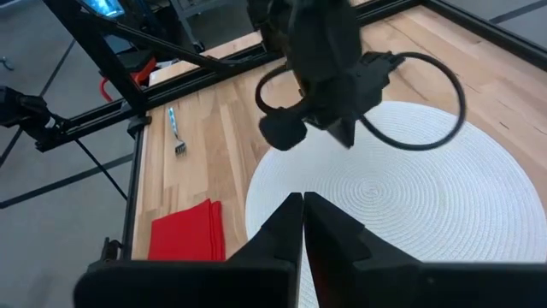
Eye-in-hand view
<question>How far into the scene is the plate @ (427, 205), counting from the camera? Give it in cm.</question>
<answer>approx. 35.0 cm</answer>
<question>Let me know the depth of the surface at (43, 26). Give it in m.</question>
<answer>approx. 4.597 m</answer>
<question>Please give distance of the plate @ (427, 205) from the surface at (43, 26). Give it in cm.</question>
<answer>approx. 631.4 cm</answer>
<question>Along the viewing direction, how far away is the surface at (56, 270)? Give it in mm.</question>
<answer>approx. 1495 mm</answer>
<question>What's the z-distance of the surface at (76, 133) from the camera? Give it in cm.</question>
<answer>approx. 67.6 cm</answer>
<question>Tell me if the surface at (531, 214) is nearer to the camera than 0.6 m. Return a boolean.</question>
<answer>true</answer>
